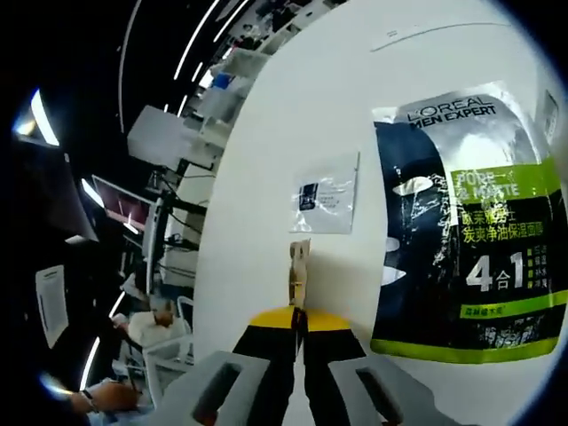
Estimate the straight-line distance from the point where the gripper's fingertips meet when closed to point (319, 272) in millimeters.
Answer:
21

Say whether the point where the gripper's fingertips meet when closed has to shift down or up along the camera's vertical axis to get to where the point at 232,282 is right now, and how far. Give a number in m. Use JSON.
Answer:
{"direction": "down", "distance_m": 0.025}

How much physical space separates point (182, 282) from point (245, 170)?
1.561m

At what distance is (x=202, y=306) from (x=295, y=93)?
0.422 m

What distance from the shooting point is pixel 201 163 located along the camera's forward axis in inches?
141.75

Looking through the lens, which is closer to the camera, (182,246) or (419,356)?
(419,356)

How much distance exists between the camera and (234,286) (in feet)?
0.739

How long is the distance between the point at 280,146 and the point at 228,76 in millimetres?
2562

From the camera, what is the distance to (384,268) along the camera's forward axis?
9.3 cm

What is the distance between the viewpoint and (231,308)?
0.220m

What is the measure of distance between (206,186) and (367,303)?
1918 millimetres

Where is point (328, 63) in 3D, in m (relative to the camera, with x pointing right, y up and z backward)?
(0.049, 0.240, -0.204)

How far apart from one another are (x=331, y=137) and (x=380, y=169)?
0.067 meters

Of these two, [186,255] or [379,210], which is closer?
[379,210]

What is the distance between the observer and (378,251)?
0.337ft

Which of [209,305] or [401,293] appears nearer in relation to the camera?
[401,293]

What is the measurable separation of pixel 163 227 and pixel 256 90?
510 mm

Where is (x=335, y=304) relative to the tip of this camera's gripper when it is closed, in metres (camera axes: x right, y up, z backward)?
(0.014, 0.001, 0.013)

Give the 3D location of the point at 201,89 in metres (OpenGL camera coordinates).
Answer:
(-2.403, 3.396, -3.431)

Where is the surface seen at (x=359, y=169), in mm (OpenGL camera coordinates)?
(46, 38, -127)

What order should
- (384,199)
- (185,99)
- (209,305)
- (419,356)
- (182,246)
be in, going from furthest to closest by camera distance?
(185,99), (182,246), (209,305), (384,199), (419,356)

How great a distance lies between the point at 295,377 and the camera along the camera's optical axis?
11.5cm

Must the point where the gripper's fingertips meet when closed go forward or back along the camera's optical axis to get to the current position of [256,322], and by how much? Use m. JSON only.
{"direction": "back", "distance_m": 0.046}

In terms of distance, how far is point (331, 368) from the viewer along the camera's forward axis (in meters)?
0.051

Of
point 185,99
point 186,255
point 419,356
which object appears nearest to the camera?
point 419,356

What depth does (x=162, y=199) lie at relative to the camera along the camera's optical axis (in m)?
0.430

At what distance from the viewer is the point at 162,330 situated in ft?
2.703
